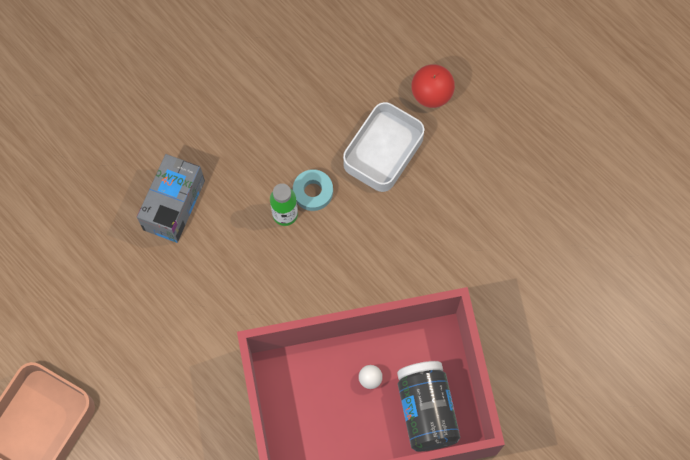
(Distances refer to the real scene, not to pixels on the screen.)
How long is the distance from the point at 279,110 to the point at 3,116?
0.496 m

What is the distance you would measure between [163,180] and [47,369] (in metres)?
0.370

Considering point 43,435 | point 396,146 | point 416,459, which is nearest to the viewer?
point 416,459

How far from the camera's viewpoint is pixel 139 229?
2.236 meters

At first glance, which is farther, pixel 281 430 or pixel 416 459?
pixel 281 430

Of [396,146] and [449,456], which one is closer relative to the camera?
[449,456]

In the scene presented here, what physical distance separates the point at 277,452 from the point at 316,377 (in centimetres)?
14.1

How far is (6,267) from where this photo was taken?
7.271ft

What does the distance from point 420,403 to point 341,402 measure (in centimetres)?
15.1

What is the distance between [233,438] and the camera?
6.969 feet

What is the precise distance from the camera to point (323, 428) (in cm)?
212.6

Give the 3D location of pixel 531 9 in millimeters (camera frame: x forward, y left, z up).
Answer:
(2363, -344, 407)

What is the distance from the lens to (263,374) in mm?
2154

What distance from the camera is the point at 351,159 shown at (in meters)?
2.271

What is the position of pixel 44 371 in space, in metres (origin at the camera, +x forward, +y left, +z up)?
(2.125, 0.498, -0.234)

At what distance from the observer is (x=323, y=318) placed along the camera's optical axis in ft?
6.767

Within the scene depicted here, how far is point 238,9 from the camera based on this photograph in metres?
2.366
